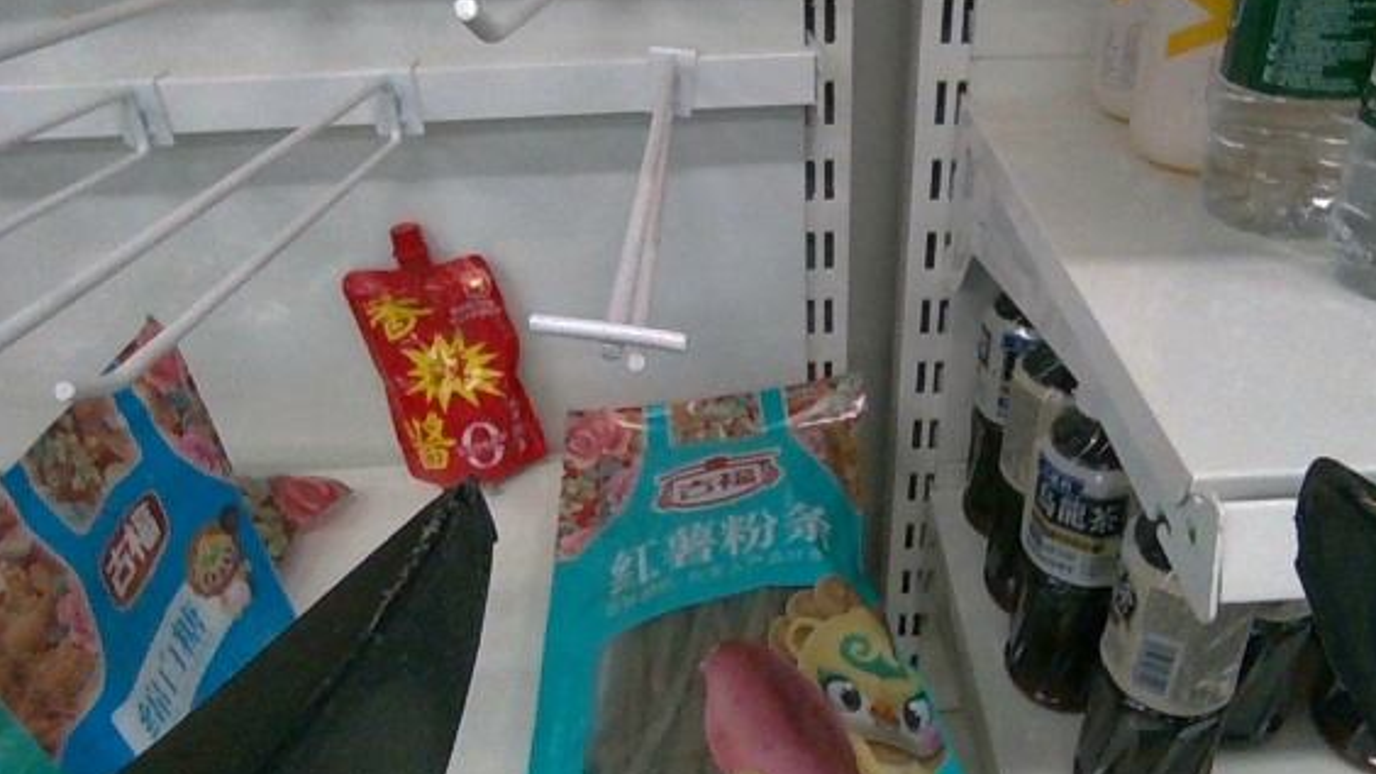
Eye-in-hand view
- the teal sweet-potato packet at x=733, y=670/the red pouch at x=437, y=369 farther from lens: red pouch
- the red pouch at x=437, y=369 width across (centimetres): 8.8
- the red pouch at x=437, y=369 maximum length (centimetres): 17.5
